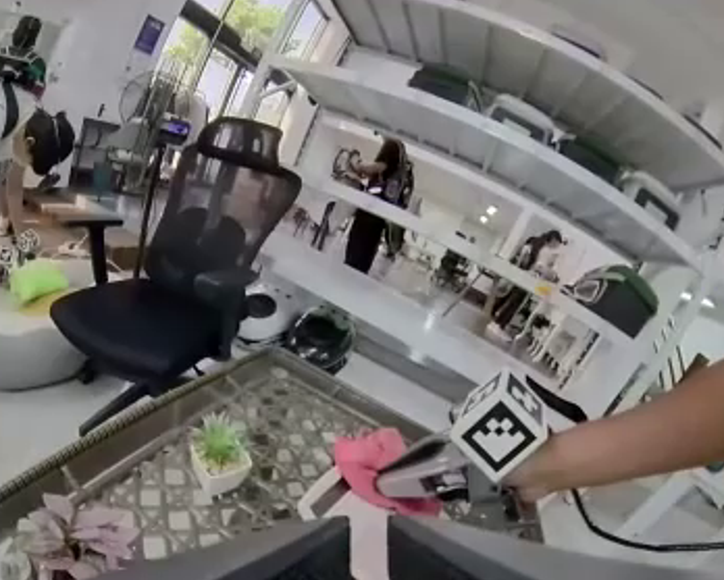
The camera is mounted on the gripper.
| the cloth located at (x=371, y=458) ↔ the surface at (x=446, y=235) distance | 93.9 centimeters |
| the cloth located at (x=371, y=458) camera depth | 34.1 centimeters |
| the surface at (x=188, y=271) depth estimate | 112.9 centimeters |
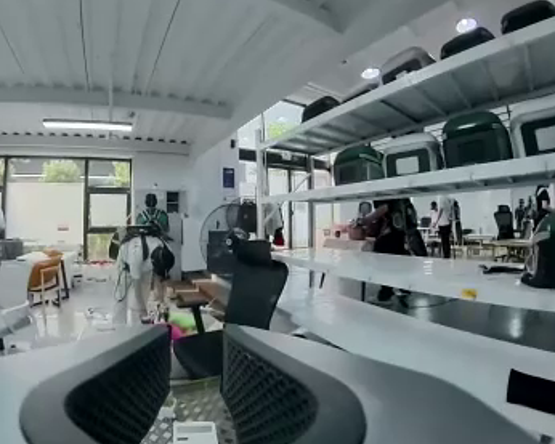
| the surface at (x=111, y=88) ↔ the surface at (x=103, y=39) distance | 67.7 centimeters |
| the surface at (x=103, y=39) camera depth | 137.8 centimeters |
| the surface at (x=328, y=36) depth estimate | 172.2 centimeters |
